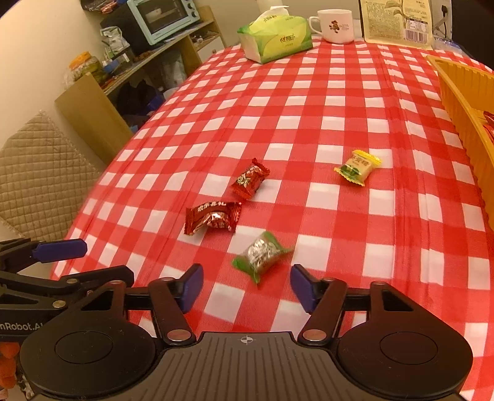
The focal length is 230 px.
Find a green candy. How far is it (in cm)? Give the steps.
Pixel: (261, 255)
Endpoints: (244, 272), (277, 240)
Size in pixels = sqrt((277 - 244)**2 + (272 - 240)**2) = 46 px
True size ~ 3.6 cm
Depth = focal length * true size / size in pixels = 230 * 3.6 / 46 = 18.0 cm
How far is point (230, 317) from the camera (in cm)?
16.6
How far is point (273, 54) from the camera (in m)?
0.40
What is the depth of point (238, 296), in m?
0.17
